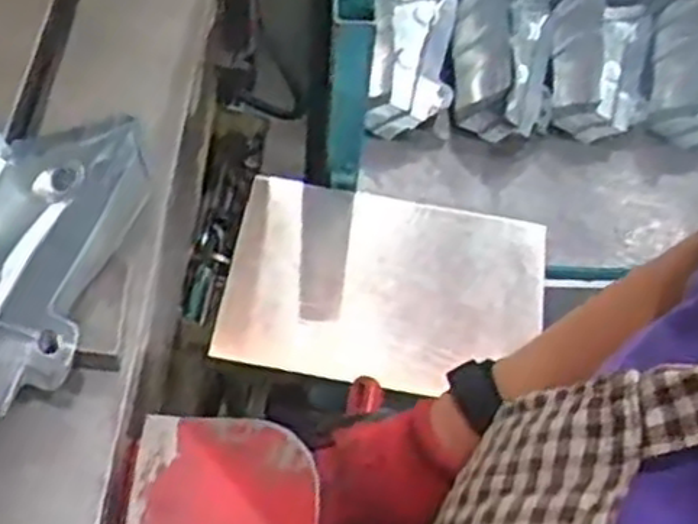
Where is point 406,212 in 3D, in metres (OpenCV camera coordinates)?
(0.062, -0.054, 0.983)

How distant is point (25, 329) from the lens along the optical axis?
589 millimetres

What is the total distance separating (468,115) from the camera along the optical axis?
1.316m

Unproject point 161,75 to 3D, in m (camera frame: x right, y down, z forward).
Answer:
(-0.179, -0.178, 0.870)

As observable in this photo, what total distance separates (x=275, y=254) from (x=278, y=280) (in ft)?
0.097

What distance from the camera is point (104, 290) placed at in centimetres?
65.3

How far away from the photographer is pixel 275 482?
0.568m

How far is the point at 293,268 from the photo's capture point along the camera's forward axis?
94.8cm

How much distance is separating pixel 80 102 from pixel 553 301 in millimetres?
627

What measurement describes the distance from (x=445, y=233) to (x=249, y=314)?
230 mm

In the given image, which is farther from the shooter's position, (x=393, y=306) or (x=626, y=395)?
(x=393, y=306)

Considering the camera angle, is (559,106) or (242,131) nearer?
(242,131)

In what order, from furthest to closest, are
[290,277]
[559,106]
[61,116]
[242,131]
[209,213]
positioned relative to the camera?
[559,106], [242,131], [209,213], [290,277], [61,116]

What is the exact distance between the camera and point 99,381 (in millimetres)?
635

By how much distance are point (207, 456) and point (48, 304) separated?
150mm

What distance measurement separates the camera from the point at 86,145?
65.2 cm

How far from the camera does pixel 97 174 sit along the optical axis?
0.642 meters

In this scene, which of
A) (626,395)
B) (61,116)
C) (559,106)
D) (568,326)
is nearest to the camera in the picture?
(626,395)

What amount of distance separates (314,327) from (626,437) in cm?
66.4

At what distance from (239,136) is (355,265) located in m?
0.286

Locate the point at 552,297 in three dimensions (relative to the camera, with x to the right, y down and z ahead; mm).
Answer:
(259, 45, 1159)

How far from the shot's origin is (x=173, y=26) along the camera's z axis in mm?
880

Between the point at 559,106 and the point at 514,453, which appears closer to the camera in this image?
the point at 514,453
